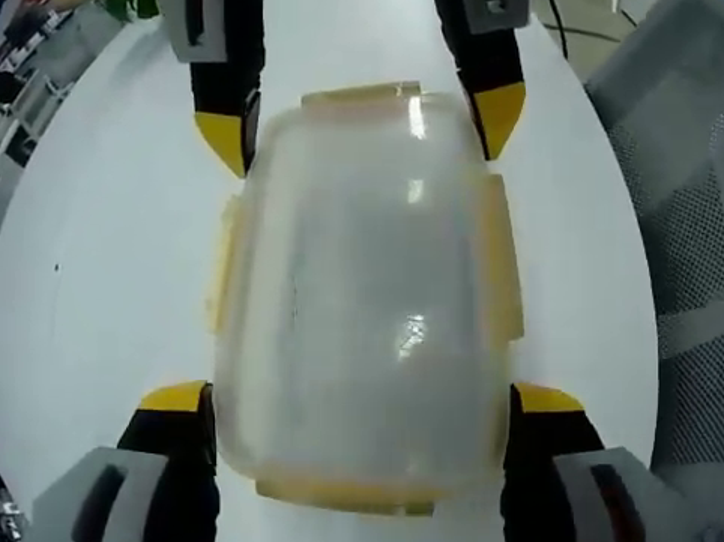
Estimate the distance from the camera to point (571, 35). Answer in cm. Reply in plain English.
I'd estimate 121 cm.
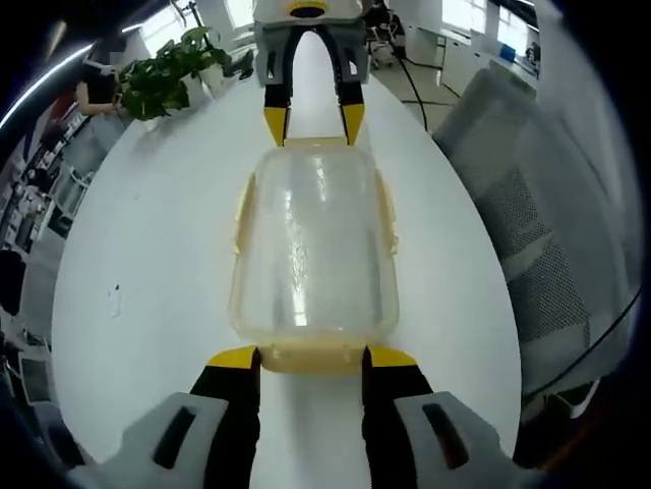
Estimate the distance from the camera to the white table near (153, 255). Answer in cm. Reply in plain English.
I'd estimate 27 cm.
